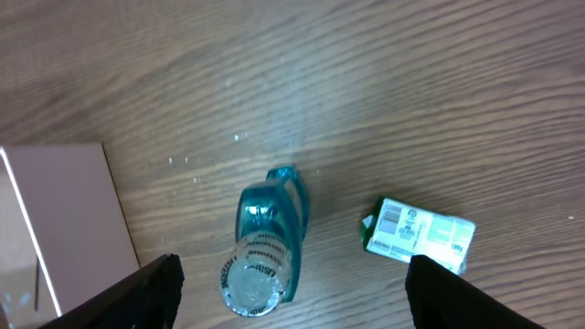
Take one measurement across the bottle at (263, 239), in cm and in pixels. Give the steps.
Actual size ≈ 4.0 cm
Opposite edges: (236, 234), (300, 247)
Size in pixels = sqrt((300 - 236)^2 + (247 - 234)^2) = 65 px
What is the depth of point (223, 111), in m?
0.302
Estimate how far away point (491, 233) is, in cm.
28.9
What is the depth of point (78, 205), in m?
0.265
